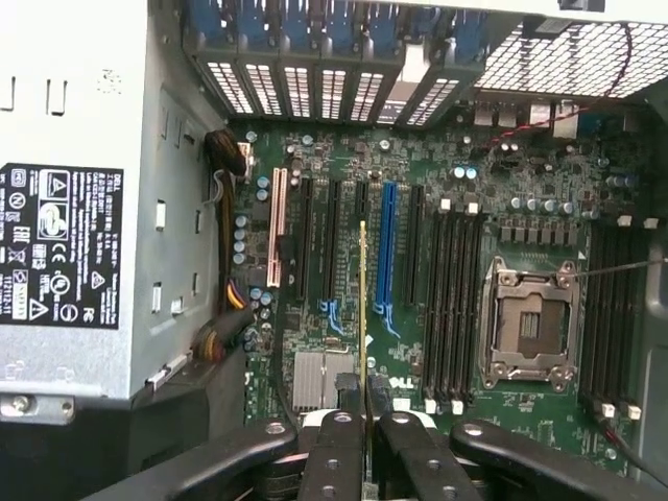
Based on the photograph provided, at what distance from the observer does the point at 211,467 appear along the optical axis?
0.08m

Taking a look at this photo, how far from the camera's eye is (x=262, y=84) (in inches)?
9.36

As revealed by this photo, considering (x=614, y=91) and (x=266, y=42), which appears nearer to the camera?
(x=266, y=42)

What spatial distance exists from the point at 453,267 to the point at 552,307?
8.4cm

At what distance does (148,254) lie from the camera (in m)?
0.18

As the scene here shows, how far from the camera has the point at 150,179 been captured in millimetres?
174

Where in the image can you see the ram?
(362,303)

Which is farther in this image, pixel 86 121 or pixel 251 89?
pixel 251 89

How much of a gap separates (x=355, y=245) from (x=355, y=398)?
189mm

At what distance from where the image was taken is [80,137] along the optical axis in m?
0.16

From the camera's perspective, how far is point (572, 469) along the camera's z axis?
84 millimetres

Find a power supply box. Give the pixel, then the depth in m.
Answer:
[63,209], 0.161 m

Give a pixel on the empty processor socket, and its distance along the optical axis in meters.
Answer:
(527,325), 0.313 meters

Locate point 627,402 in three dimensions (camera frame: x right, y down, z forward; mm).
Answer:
(222, 111, 306)

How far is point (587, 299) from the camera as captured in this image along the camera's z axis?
314 millimetres

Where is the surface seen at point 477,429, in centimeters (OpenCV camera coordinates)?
(3.5, 4.3, 10.0)

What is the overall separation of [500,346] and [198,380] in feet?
0.73

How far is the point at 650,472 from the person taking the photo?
0.27 m

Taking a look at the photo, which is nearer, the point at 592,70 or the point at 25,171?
the point at 25,171

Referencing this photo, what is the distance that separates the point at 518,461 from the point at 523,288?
0.24 m
